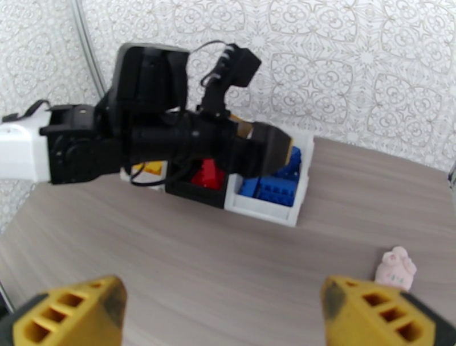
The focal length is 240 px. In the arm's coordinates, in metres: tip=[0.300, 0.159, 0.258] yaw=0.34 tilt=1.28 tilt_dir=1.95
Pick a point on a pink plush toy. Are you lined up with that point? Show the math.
Pink plush toy: at (396, 271)
Spot straight below the gripper: (251, 341)
Offset right in the picture: about 0.223 m
Offset up in the picture: about 0.053 m
Picture right, in the arm's axes = (cos(yaw), sin(yaw)) = (cos(0.34), sin(0.34)) = (0.943, 0.333)
Picture up, in the arm's axes = (-sin(yaw), cos(yaw)) = (-0.333, 0.943)
Move = offset right * picture right + offset up * picture up = 0.223 * (0.943, 0.333) + 0.053 * (-0.333, 0.943) = (0.193, 0.124) m
Goal = tip + move = (0.300, 0.159) + (0.193, 0.124) = (0.493, 0.283) m
Length of the move = sqrt(0.193^2 + 0.124^2) = 0.229 m
Lined up (within 0.02 m)? 0.229 >= 0.02, so no
